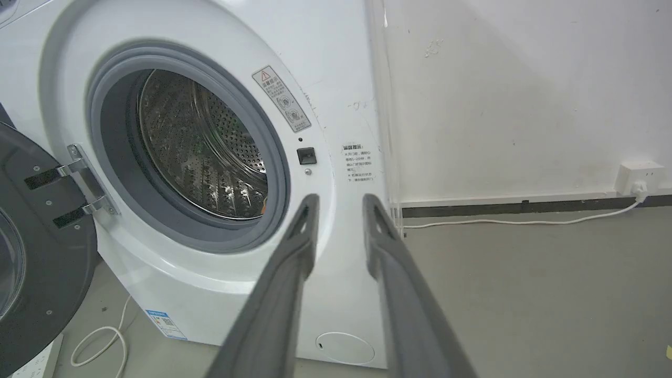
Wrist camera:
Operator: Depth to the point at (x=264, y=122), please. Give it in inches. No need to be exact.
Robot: Approx. 13 inches.
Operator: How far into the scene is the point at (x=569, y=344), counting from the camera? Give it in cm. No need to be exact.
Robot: Approx. 49 centimeters.
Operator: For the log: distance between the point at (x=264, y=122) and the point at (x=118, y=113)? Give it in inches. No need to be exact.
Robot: Approx. 11 inches.
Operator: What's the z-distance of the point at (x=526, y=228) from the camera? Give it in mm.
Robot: Approx. 773 millimeters.
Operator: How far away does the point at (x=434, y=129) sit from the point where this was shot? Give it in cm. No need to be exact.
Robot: Approx. 78 centimeters.
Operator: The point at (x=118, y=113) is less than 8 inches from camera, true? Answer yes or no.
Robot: No.
